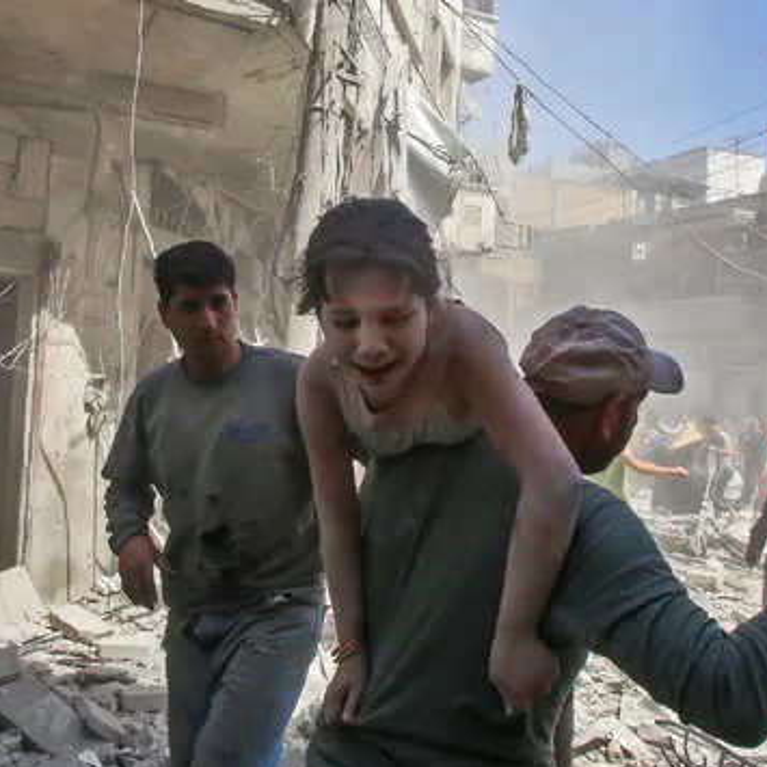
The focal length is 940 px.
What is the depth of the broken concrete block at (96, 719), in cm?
468.4
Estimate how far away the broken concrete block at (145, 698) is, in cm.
514.1
